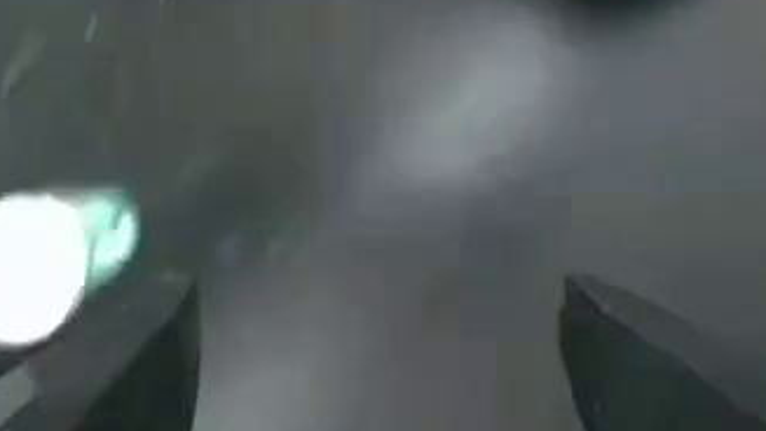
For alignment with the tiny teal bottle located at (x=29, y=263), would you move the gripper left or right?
left

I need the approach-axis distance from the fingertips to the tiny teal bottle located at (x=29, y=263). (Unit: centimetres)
around 5.2 cm

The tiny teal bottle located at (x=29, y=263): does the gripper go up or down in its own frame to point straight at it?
down

